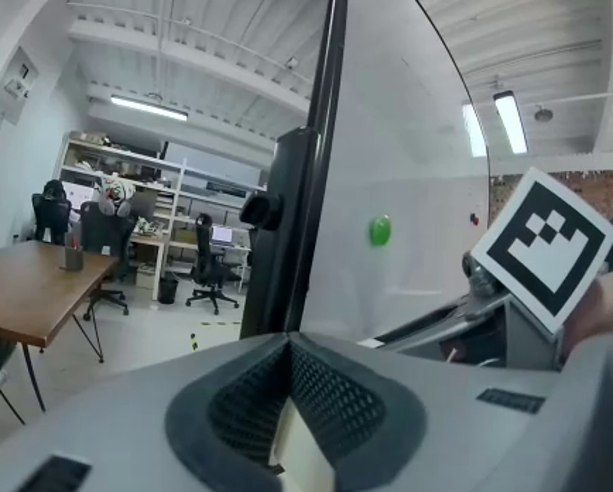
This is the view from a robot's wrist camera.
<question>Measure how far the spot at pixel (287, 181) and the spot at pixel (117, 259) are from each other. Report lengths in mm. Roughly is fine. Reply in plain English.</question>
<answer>A straight line from the spot at pixel (287, 181) to the spot at pixel (117, 259) would be 1560 mm long.</answer>
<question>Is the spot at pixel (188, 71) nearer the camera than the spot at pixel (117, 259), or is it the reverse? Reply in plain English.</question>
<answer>Looking at the spot at pixel (188, 71) and the spot at pixel (117, 259), what sits nearer the lens is the spot at pixel (117, 259).</answer>
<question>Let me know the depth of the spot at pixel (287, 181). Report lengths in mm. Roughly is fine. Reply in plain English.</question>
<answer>Looking through the camera, the spot at pixel (287, 181) is about 143 mm away.</answer>
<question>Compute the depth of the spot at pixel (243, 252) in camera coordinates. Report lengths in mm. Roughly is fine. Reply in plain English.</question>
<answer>Seen from the camera, the spot at pixel (243, 252) lies at a depth of 3655 mm.</answer>
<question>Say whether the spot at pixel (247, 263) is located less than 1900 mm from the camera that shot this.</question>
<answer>nope</answer>
